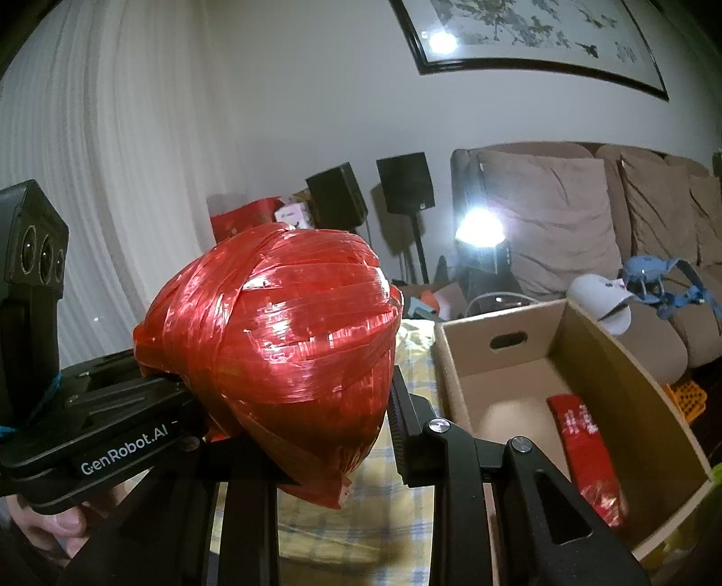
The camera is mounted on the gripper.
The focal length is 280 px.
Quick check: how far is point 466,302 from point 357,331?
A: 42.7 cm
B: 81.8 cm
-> B: 81.8 cm
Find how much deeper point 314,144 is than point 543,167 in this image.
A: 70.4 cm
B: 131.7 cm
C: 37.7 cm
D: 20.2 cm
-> C: 37.7 cm
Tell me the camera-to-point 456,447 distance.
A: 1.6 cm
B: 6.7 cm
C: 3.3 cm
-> B: 6.7 cm
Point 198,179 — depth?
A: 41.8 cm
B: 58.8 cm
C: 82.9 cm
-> C: 82.9 cm
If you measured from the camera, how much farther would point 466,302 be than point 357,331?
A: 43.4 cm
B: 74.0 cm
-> B: 74.0 cm
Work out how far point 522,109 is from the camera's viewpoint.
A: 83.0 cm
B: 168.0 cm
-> A: 83.0 cm
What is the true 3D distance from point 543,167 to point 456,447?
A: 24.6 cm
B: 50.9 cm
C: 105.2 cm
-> C: 105.2 cm
